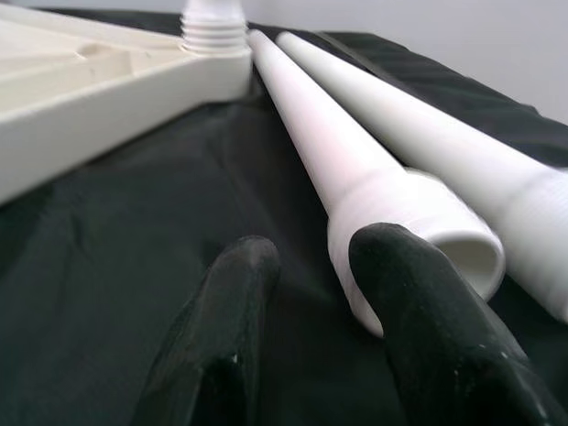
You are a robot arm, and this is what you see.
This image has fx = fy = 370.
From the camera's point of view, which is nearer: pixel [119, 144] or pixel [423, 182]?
pixel [423, 182]
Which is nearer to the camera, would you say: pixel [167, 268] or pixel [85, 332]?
pixel [85, 332]
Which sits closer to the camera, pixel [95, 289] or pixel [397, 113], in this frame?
pixel [95, 289]
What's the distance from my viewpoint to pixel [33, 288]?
123 millimeters
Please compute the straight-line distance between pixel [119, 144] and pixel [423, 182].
170 millimeters
